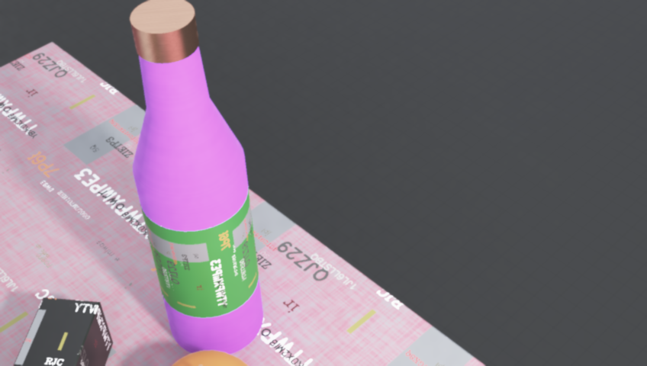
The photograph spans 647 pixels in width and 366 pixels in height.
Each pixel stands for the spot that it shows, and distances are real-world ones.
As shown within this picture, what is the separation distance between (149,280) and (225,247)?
0.425 ft

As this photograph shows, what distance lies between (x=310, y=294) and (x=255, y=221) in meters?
0.08

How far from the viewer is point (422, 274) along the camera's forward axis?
1.63 meters

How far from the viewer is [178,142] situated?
45.3cm

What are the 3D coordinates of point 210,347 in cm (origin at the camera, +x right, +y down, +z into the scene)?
(-6.9, 10.1, 55.5)

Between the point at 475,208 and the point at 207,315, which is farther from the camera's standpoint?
the point at 475,208

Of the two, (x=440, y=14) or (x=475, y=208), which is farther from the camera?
(x=440, y=14)

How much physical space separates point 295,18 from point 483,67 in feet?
1.58

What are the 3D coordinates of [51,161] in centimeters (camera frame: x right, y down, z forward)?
(-20.9, -1.7, 69.7)

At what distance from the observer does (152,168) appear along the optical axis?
46.4 centimetres

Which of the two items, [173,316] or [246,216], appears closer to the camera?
[246,216]

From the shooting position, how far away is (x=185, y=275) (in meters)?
0.51

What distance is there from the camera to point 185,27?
0.42m

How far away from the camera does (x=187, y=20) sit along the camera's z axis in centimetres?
41.9

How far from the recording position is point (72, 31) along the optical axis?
220.7 cm

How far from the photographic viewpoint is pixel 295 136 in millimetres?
1907

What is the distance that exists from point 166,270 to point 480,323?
1107mm
